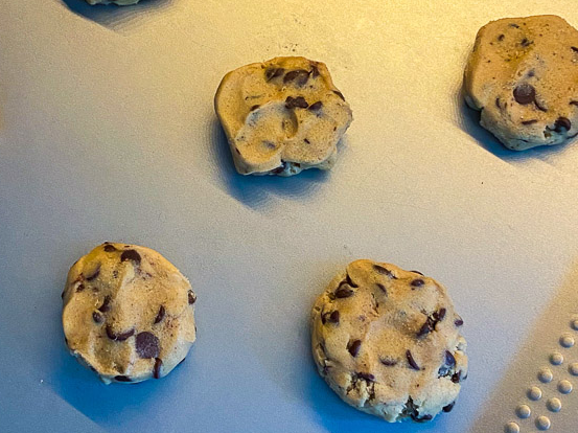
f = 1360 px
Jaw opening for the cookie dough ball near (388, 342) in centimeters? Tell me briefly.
roughly 5.4 cm

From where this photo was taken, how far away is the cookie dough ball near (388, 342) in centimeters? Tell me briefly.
Roughly 42.2 cm from the viewpoint.

